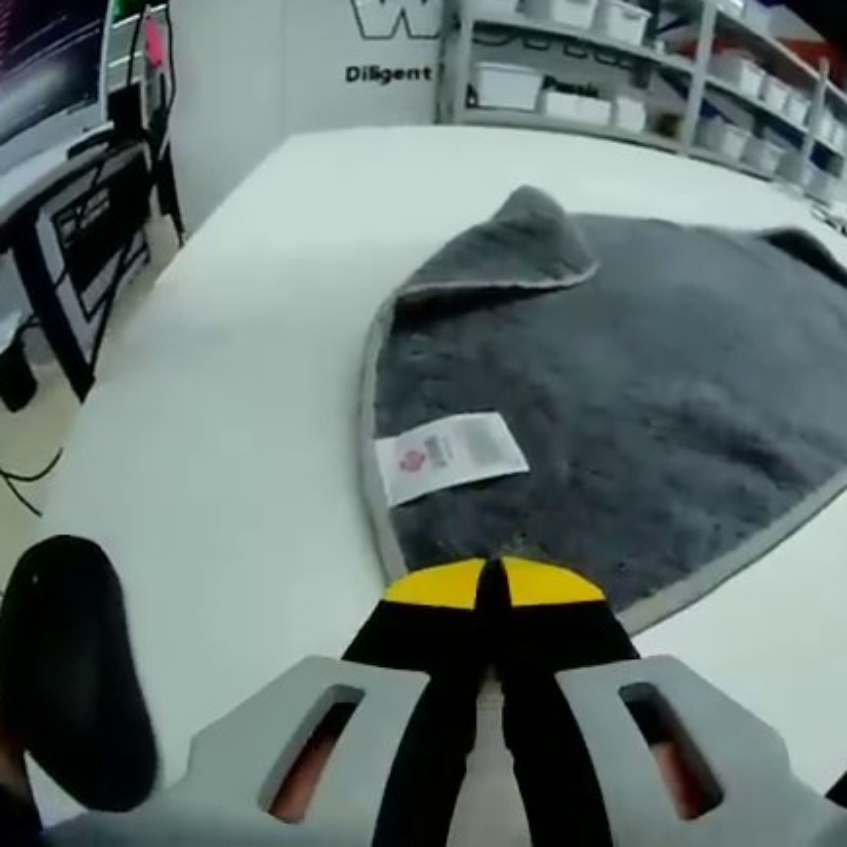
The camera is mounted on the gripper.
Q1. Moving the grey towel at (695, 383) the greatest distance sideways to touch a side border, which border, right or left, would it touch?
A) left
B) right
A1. A)

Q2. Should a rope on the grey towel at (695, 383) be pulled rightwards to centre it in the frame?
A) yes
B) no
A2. B)

